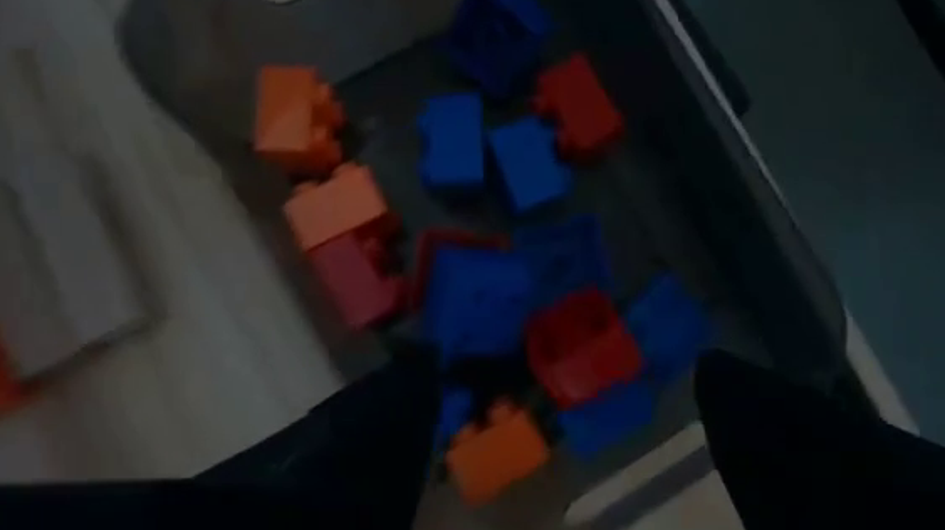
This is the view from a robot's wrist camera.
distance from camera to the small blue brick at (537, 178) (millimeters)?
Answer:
198 millimeters
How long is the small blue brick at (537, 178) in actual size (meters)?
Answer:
0.032 meters
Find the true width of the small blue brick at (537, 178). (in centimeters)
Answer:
2.1 centimeters
